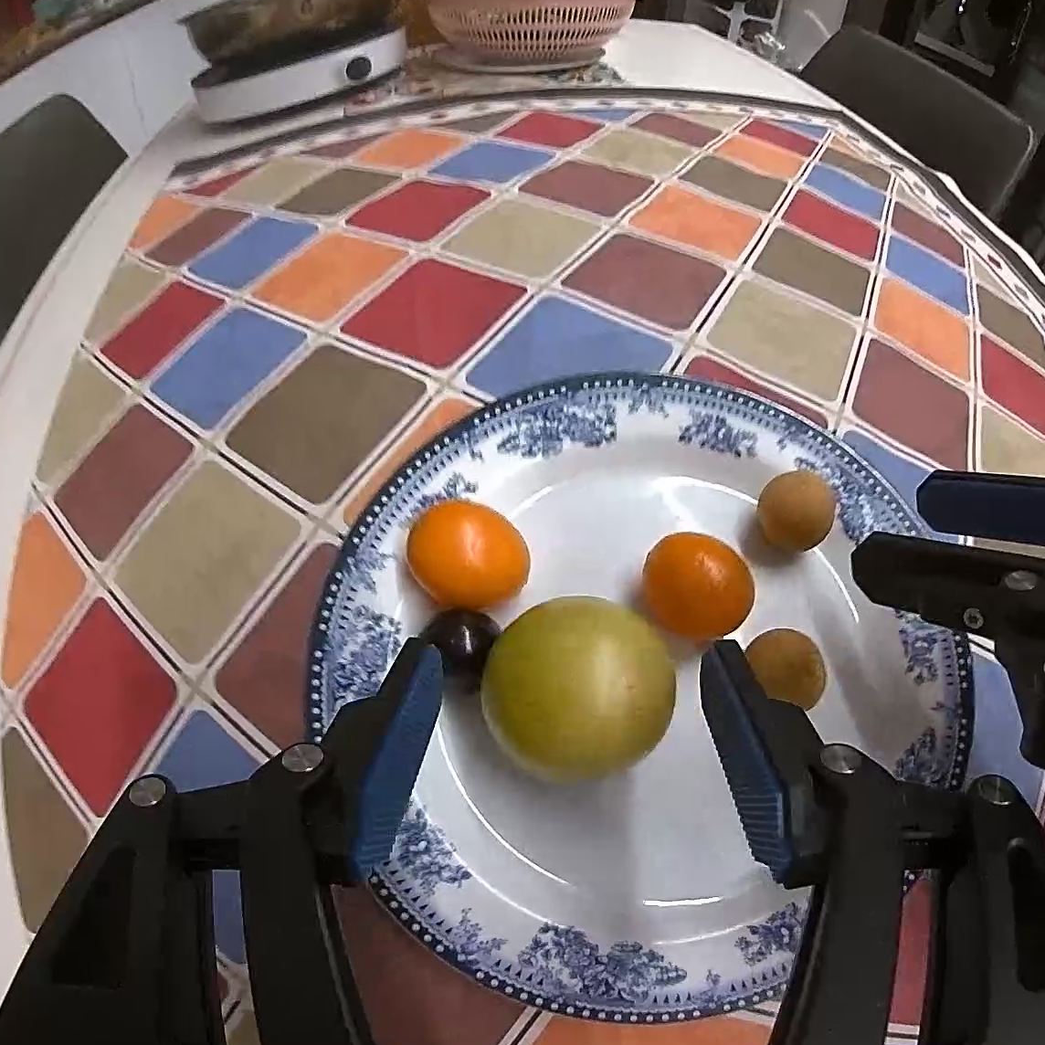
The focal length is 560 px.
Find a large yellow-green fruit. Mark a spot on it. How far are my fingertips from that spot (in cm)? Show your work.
Where the fingertips would meet: pixel (570, 655), depth: about 13.1 cm
Large yellow-green fruit: pixel (579, 677), depth: about 12.3 cm
Forward = object depth - fingertip depth = 12.3 - 13.1 = -0.8 cm
Right of the fingertips: about 0.2 cm
Down from the fingertips: about 0.3 cm
Straight-line distance = sqrt(forward^2 + right^2 + down^2) = sqrt((-0.8)^2 + 0.2^2 + 0.3^2) = 0.9 cm
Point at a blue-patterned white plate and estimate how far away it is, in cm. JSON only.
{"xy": [620, 900], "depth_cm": 13.0}
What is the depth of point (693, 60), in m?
0.548
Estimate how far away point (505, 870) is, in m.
0.132
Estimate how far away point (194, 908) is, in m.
0.050
